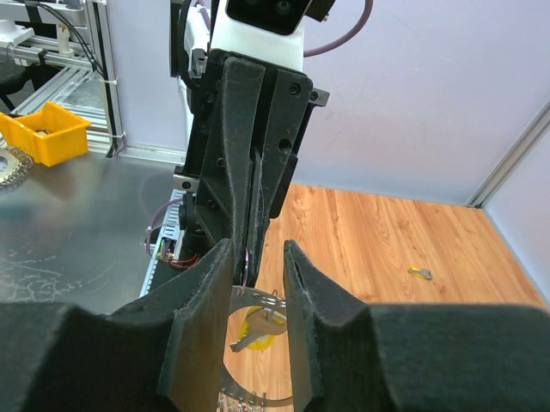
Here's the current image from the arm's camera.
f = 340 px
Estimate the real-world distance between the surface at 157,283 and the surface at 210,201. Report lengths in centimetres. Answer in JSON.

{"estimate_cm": 42.7}

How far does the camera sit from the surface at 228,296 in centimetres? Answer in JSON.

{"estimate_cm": 12.3}

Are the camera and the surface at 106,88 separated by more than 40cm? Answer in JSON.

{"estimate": true}

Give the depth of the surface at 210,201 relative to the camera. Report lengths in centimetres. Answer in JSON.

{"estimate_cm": 21.9}

